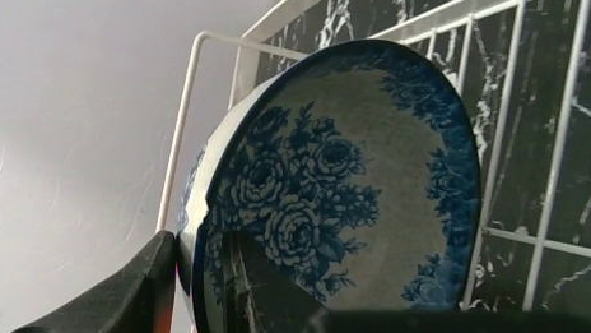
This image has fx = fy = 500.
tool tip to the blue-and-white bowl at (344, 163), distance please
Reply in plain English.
Straight-line range from the fingertips to the blue-and-white bowl: 6.4 cm.
